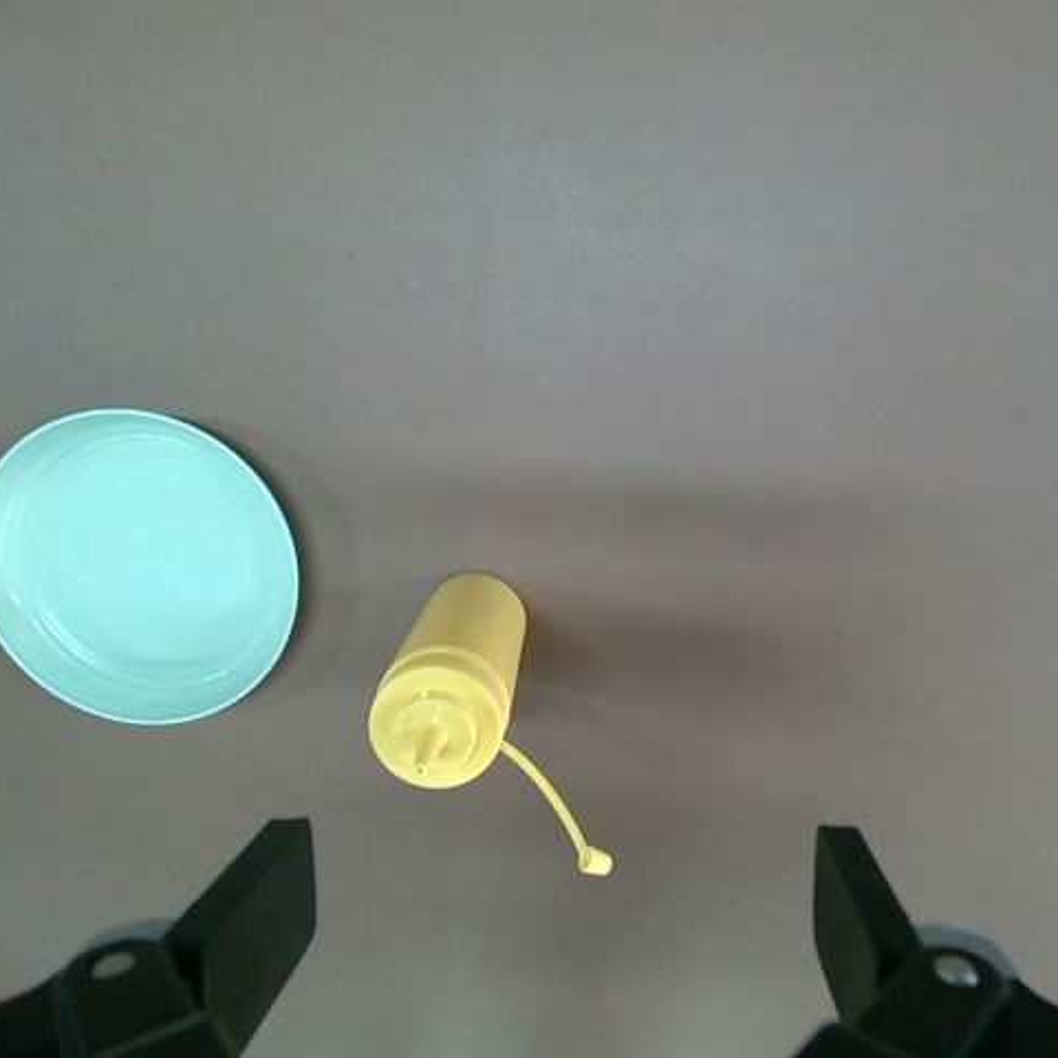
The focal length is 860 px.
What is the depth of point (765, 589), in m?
0.550
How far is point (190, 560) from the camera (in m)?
0.538
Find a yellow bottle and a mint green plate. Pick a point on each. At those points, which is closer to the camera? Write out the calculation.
Yellow bottle: at (439, 715), depth ≈ 37.9 cm
Mint green plate: at (131, 552), depth ≈ 53.5 cm
Depths: 37.9 < 53.5
Closer: yellow bottle
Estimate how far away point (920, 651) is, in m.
0.561
